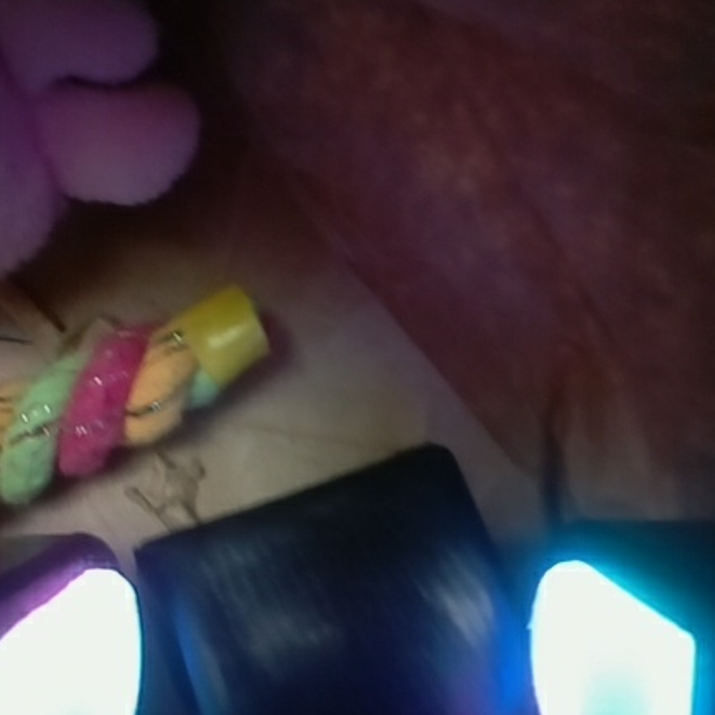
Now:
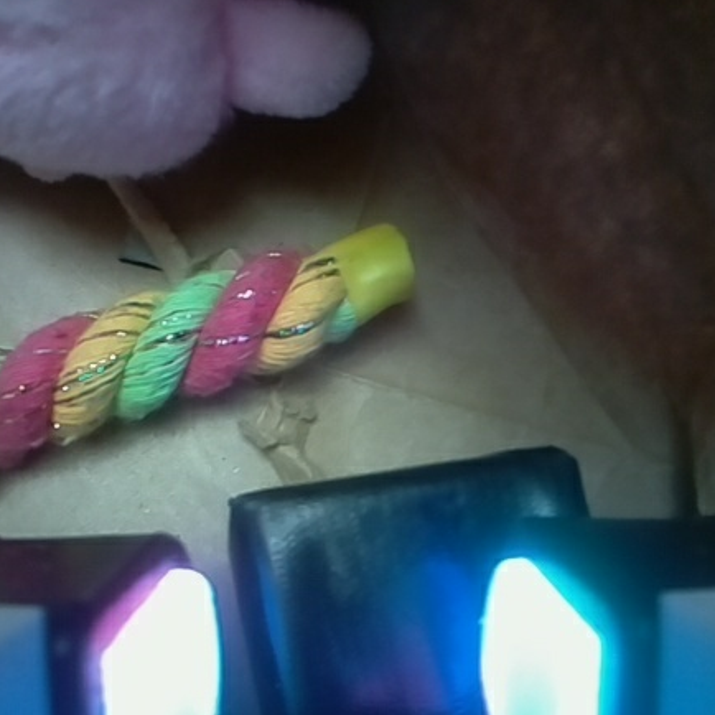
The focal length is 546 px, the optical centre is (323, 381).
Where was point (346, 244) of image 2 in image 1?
[193, 314]
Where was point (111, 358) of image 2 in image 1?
out of view
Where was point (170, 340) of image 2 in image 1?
[32, 433]
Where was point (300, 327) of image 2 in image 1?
[155, 404]
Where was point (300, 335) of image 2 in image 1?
[157, 411]
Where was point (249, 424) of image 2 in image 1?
[137, 489]
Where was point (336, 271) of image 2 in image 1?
[184, 344]
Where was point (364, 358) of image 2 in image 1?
[243, 409]
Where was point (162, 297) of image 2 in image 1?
[22, 390]
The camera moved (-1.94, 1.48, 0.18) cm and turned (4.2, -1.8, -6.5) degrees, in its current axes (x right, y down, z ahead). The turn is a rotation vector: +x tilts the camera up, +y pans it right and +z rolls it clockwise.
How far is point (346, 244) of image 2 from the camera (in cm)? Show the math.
Same point in image 1: (193, 314)
Lens distortion: small
With the camera's turn undone = (193, 314) rotated by (-4.2, 1.8, 6.5) degrees = (218, 341)
Shift in x = 218 - 346 = -128 px
Pixels from centre = 218 - 323 = -105 px
Depth = (focal length × move right - pixels from centre × move ahead) / shift = (546 × (-1.94) - (-105) × 0.18) / (-128) = (-1059.24 - (-18.9)) / (-128) = -1040.34 / (-128) = 8.1 cm
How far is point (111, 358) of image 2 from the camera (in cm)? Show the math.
Same point in image 1: out of view, so can't triangulate
Estimated depth ≈ 7.8 cm
